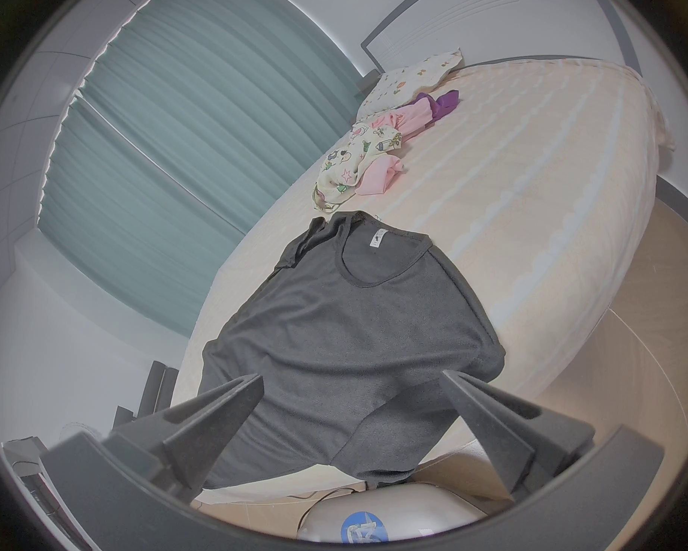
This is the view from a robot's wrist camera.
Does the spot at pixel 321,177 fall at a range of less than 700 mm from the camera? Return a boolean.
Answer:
True
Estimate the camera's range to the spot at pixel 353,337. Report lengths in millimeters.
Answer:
Its depth is about 205 mm.
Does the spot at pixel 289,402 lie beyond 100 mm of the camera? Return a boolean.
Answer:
True
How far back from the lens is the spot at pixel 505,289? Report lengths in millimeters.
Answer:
I'd say 132 mm.
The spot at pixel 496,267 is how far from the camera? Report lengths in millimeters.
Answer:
Depth: 145 mm.
